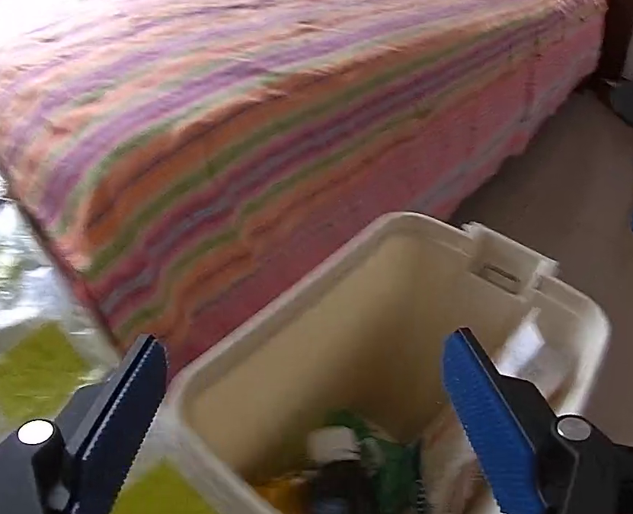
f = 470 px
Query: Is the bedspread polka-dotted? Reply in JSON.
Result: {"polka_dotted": false, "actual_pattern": "striped"}
Query: Can you estimate how far the striped bed @ 274,78 is from the cream bin @ 570,306?
Result: Approximately 366 mm.
Query: Could you estimate how far the cream bin @ 570,306 is from the camera?
Result: Approximately 254 mm.
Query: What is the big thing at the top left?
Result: It is a bed with a colourful cover.
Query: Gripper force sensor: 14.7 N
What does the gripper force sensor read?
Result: 14.7 N
Query: When you look at this photo, can you tell me which of the two, the striped bed @ 274,78 or the spot at pixel 402,87, is positioned farther away from the camera that took it?
Result: The spot at pixel 402,87.
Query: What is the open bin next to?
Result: A bed
